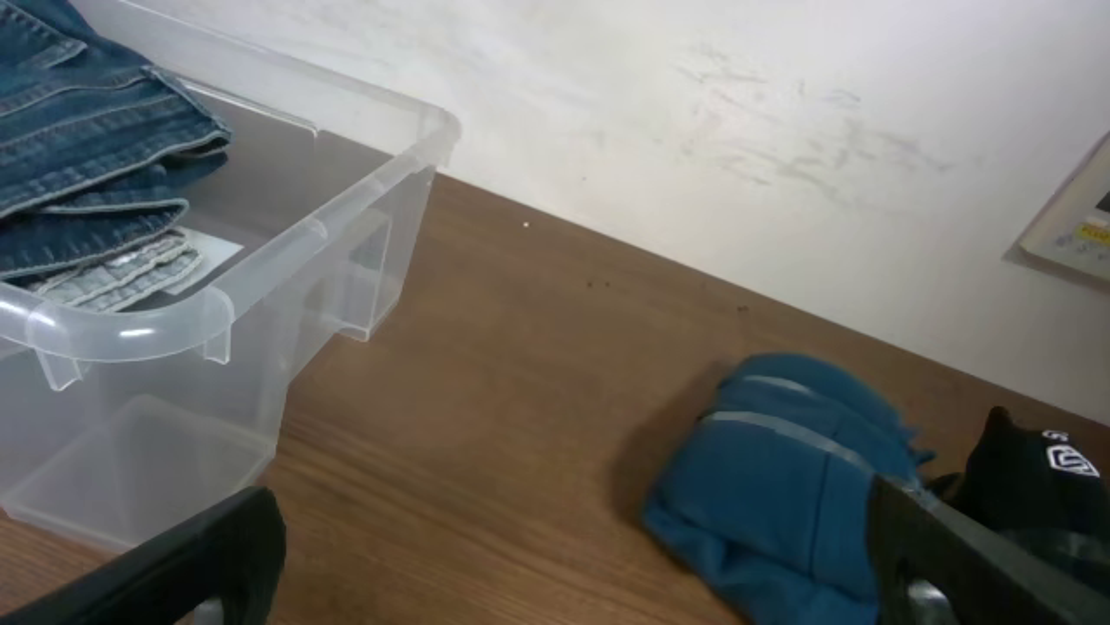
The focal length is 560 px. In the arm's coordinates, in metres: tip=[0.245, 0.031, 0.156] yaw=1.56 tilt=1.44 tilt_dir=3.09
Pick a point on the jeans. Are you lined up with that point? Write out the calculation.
Jeans: at (110, 136)
Where the gripper would land if it went straight down: below the image
Error right in the image ≈ -0.234 m
Error up in the image ≈ 0.248 m
Image right, in the arm's axes = (cos(yaw), sin(yaw)) = (cos(1.56), sin(1.56)) = (0.011, 1.000)
Image up, in the arm's axes = (-sin(yaw), cos(yaw)) = (-1.000, 0.011)
Move = error right × image right + error up × image up = -0.234 × (0.011, 1.000) + 0.248 × (-1.000, 0.011) = (-0.251, -0.231) m
Goal = tip + move = (0.245, 0.031) + (-0.251, -0.231) = (-0.006, -0.200) m
Length of the move = √((-0.251)² + (-0.231)²) = 0.341 m
Lined up (within 0.02 m)? 0.341 ≥ 0.02, so no
